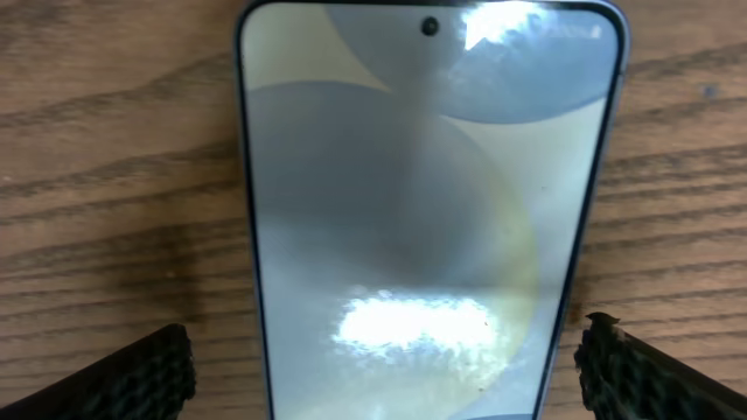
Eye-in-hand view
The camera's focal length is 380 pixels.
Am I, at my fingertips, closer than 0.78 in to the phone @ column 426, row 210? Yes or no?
no

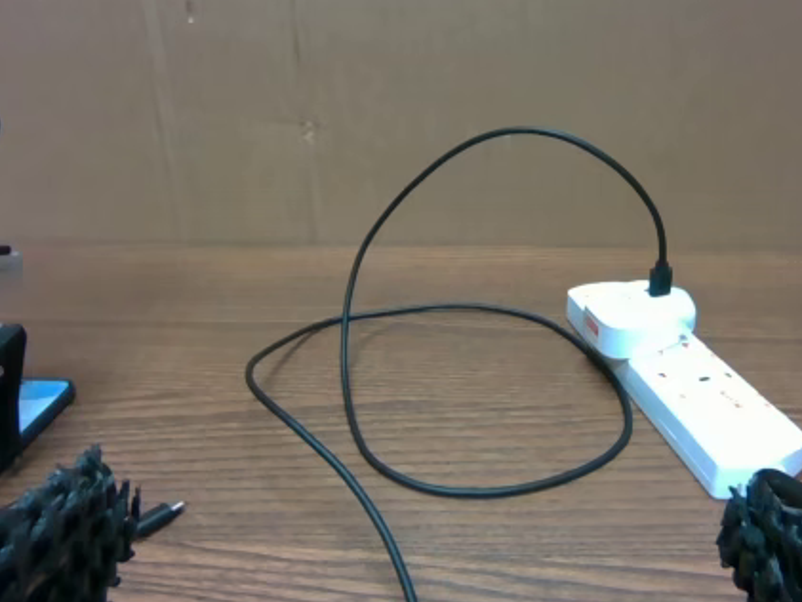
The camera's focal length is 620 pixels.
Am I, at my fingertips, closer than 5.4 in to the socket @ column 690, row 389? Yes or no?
no

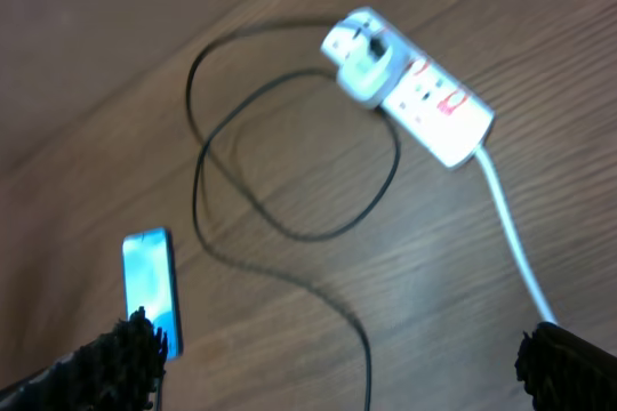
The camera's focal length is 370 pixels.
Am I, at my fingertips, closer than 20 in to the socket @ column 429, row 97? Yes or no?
yes

